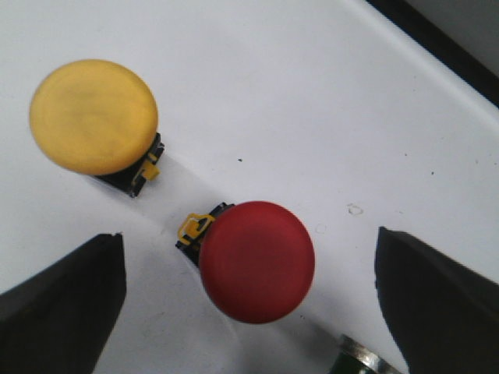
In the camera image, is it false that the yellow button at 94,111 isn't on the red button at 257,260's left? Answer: yes
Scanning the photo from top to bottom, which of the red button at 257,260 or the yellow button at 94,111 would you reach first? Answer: the yellow button
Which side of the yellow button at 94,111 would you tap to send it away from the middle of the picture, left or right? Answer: right
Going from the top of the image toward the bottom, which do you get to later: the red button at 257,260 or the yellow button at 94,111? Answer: the red button
